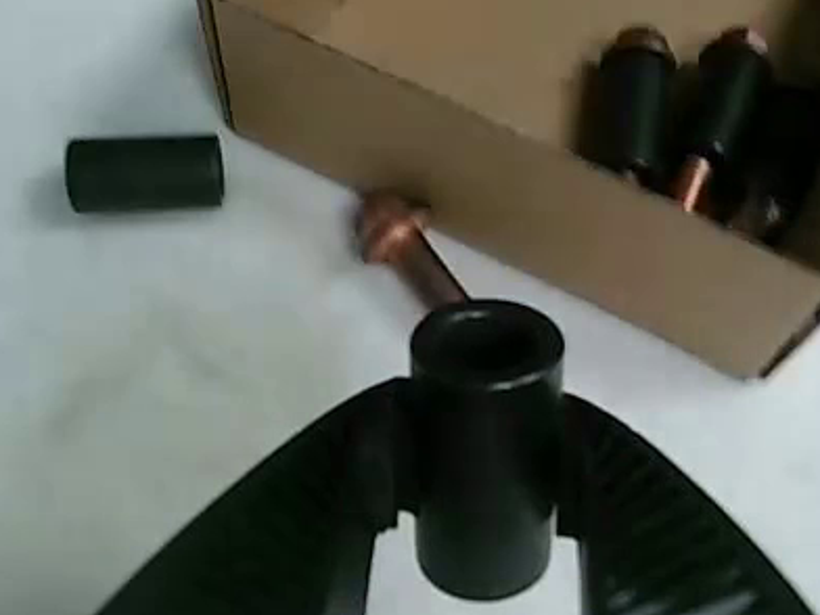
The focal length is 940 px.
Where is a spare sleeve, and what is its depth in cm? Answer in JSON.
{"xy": [143, 174], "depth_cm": 22.6}
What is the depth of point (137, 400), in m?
0.21
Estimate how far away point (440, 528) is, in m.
0.13
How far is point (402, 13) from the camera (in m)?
0.28
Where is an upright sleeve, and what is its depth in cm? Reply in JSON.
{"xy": [488, 511], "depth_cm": 12.9}
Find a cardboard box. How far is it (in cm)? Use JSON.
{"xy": [457, 132], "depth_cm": 21.0}
